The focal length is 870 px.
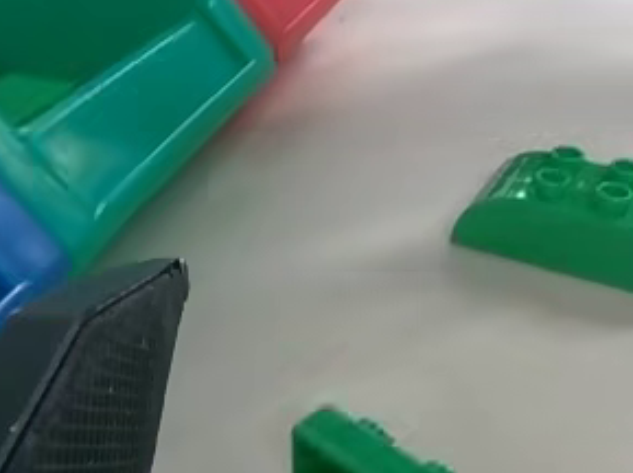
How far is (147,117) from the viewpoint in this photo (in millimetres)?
216

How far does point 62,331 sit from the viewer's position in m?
0.076

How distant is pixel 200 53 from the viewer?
0.245 metres

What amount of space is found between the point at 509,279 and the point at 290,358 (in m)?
0.063

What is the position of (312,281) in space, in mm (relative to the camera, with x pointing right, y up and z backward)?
(-1, -11, -220)

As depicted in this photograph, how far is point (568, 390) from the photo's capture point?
18.3cm

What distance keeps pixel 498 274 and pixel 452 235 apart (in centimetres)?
1.9

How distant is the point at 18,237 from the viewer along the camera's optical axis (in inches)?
6.42

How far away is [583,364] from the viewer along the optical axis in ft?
0.624

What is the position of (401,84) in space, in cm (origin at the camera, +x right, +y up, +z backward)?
(3.3, 5.8, -32.8)

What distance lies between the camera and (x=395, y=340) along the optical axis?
7.85 inches

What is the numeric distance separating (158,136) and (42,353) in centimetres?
14.6

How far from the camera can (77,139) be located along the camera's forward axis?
194 millimetres

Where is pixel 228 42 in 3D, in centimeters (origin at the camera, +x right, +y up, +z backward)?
(-2.5, 5.7, -25.6)

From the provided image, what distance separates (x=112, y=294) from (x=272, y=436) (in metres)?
0.095

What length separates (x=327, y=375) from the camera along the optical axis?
189mm
